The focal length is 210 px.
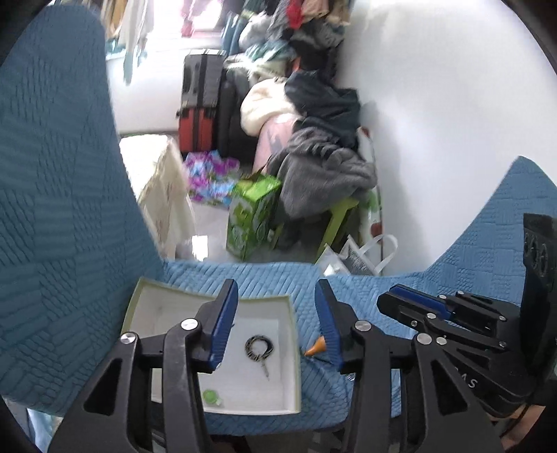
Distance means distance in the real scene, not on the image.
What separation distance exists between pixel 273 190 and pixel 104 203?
2.174ft

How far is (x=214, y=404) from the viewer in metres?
0.246

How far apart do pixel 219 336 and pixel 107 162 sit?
26.6 centimetres

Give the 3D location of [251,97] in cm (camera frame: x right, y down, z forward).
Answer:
(-13.2, -73.5, 102.4)

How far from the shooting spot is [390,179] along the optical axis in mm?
797

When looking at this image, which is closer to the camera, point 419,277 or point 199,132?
point 419,277

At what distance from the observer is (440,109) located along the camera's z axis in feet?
1.624

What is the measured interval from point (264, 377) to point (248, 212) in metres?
0.578

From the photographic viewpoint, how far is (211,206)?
3.851 ft

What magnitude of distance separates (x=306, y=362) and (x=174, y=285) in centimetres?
29.4

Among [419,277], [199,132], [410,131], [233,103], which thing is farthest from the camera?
[199,132]

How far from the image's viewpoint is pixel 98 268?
7.64 inches

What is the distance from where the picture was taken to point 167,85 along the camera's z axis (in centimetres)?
143.7

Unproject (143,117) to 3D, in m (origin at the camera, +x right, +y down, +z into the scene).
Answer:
(-1.298, -1.102, 1.606)

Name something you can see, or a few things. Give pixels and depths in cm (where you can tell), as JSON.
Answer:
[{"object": "dark beaded bracelet", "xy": [259, 345]}, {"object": "blue quilted cover", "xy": [452, 264], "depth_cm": 43.9}, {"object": "white jewelry box", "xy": [285, 348], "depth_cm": 29.7}]

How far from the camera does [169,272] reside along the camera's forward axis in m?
0.406

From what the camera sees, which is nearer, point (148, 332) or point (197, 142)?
point (148, 332)

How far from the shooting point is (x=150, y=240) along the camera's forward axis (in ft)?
1.154
